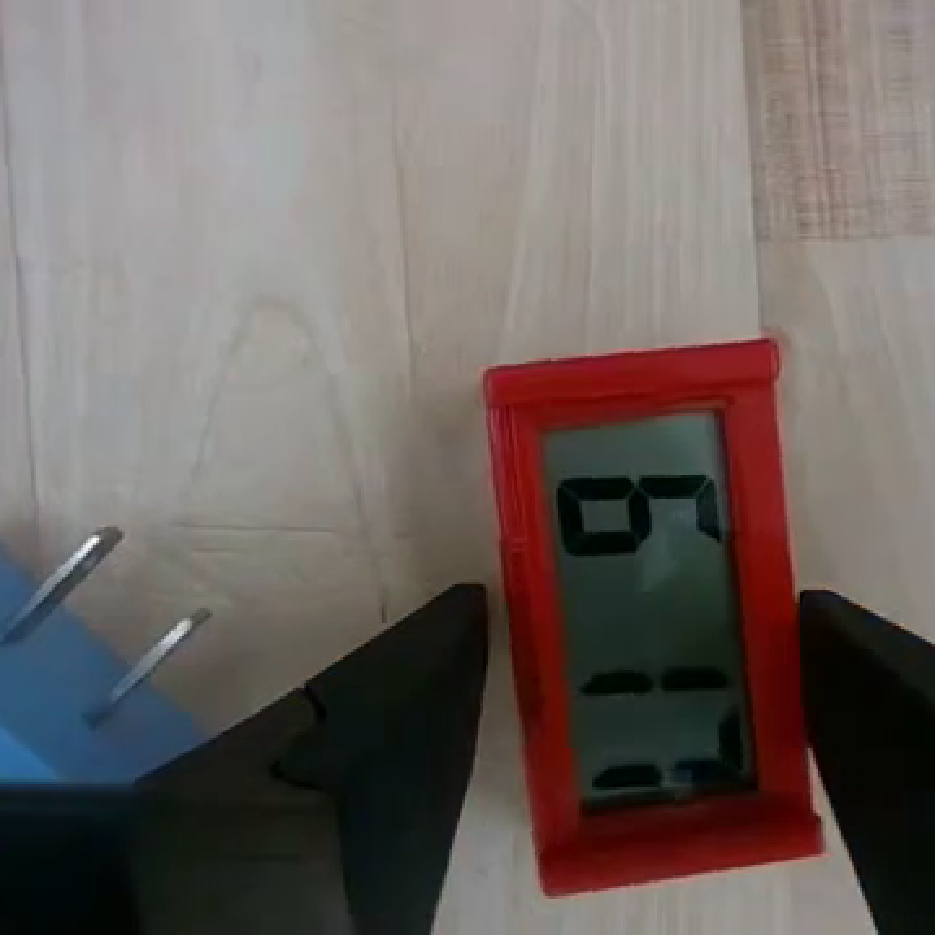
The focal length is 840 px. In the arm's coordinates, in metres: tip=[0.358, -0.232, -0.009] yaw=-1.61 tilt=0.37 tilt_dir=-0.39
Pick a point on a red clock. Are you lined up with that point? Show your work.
Red clock: pixel (668, 624)
Spot straight below the gripper: (636, 622)
Offset right in the picture ~ 0.000 m
Offset up in the picture ~ 0.003 m
Picture right, in the arm's axes = (cos(yaw), sin(yaw)) = (cos(-1.61), sin(-1.61)) = (-0.039, -0.999)
Picture up, in the arm's axes = (-sin(yaw), cos(yaw)) = (0.999, -0.039)
Move = offset right * picture right + offset up * picture up = 0.000 * (-0.039, -0.999) + 0.003 * (0.999, -0.039) = (0.003, 0.000) m
Goal = tip + move = (0.358, -0.232) + (0.003, 0.000) = (0.361, -0.232) m
Length of the move = sqrt(0.003**2 + 0.000**2) = 0.003 m
Lined up (within 0.02 m)? 0.003 < 0.02, so yes
